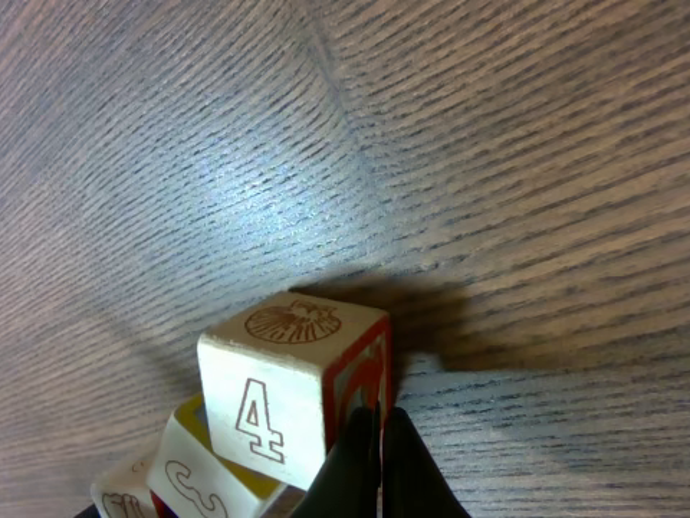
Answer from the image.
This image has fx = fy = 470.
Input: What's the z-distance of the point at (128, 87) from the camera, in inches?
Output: Somewhere near 5.1 inches.
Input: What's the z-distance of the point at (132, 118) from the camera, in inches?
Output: Somewhere near 5.2 inches.
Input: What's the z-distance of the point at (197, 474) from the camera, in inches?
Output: Somewhere near 4.3 inches.
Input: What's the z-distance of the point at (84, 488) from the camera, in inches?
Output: Somewhere near 8.4 inches.
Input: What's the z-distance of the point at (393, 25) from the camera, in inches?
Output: Somewhere near 3.5 inches.
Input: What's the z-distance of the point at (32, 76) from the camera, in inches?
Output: Somewhere near 5.8 inches.
